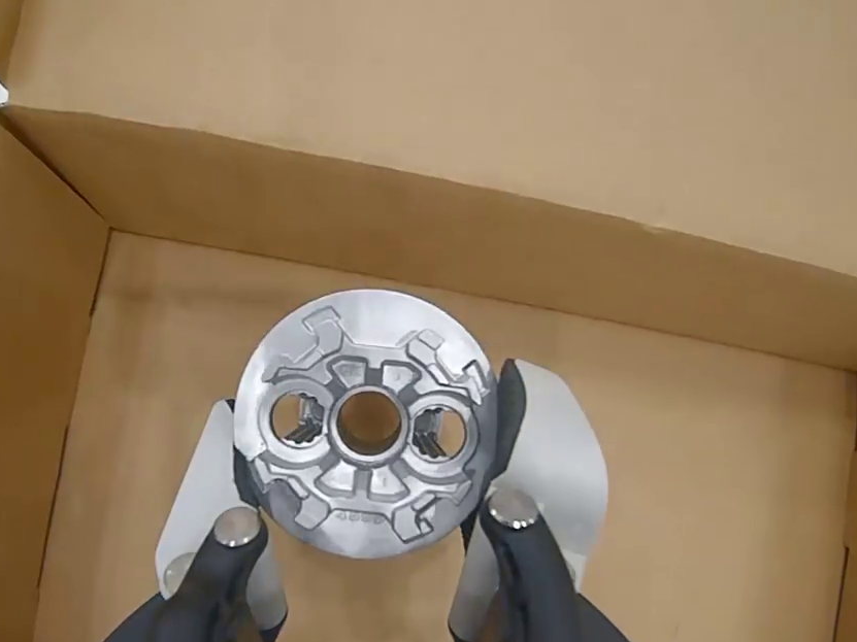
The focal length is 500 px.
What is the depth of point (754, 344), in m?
0.193
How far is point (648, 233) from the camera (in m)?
0.131
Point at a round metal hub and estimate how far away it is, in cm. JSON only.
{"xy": [349, 366], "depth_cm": 11.2}
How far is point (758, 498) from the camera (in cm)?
19.9
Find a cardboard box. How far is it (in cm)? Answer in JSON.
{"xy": [712, 128], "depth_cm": 13.1}
